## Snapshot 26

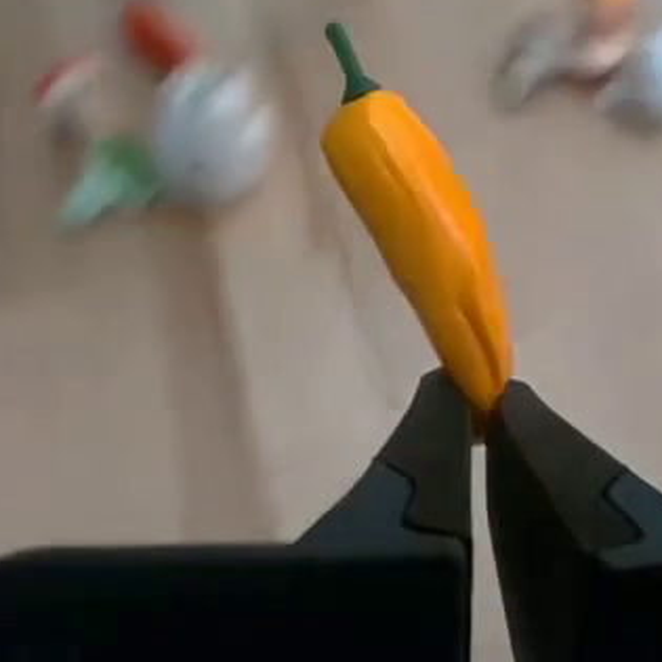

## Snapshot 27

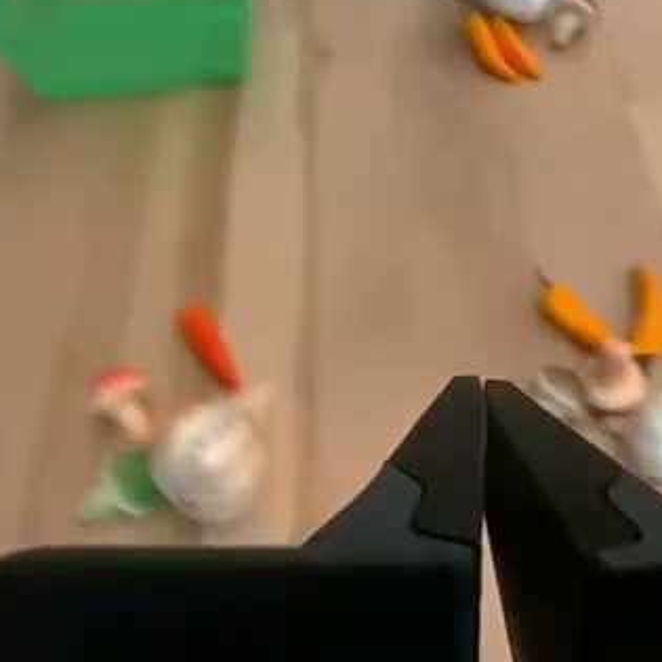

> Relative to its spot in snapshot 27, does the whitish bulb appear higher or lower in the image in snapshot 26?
higher
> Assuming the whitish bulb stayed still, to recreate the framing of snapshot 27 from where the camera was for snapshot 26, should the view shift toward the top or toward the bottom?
toward the top
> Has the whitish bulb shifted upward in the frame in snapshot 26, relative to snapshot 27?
yes
